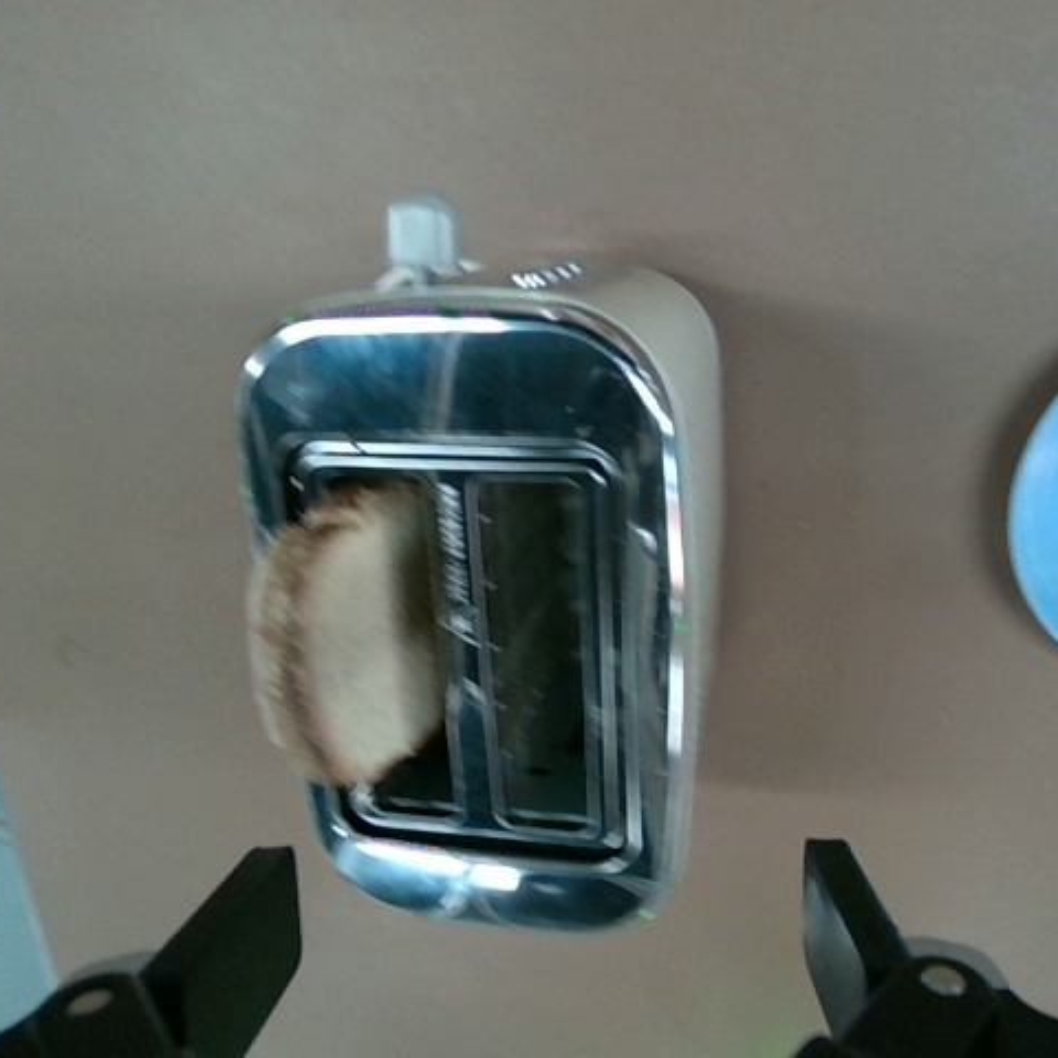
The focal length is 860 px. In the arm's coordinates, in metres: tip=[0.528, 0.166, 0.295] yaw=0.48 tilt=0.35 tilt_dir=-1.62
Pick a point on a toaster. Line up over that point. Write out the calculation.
Toaster: at (691, 554)
Going straight down, the gripper lands at: (647, 588)
Gap right in the picture ≈ 0.014 m
Gap up in the picture ≈ 0.009 m
Picture right, in the arm's axes = (cos(yaw), sin(yaw)) = (cos(0.48), sin(0.48)) = (0.887, 0.462)
Picture up, in the arm's axes = (-sin(yaw), cos(yaw)) = (-0.462, 0.887)
Move = gap right * picture right + gap up * picture up = 0.014 * (0.887, 0.462) + 0.009 * (-0.462, 0.887) = (0.008, 0.014) m
Goal = tip + move = (0.528, 0.166) + (0.008, 0.014) = (0.536, 0.180) m
Distance to move = sqrt(0.008^2 + 0.014^2) = 0.016 m
Already lined up (within 0.02 m)? 0.016 < 0.02, so yes
